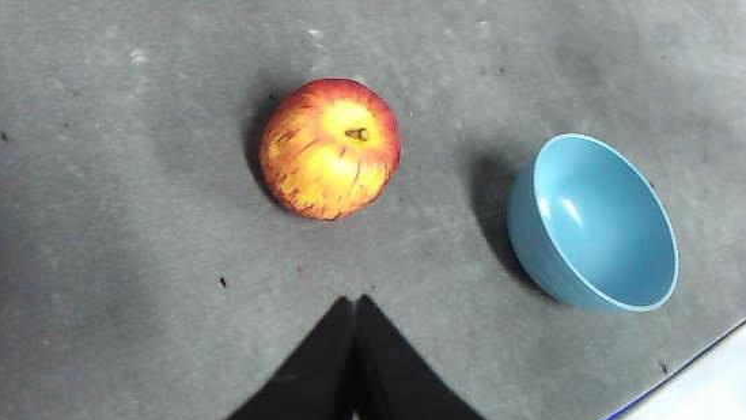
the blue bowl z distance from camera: 17.7 inches
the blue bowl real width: 4.4 inches
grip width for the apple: 2.7 inches
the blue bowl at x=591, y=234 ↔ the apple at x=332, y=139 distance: 9.5 inches
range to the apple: 12.1 inches
